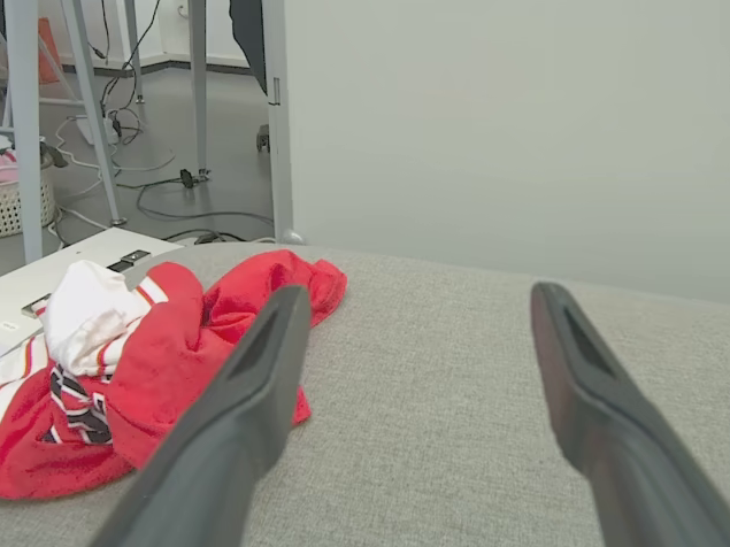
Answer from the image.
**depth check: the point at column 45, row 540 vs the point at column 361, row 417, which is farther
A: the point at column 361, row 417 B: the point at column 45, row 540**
A

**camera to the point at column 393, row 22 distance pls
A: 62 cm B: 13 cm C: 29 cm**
A

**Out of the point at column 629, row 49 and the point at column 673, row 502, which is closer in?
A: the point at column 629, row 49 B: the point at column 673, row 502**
B

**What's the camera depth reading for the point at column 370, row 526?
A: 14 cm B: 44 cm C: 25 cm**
C

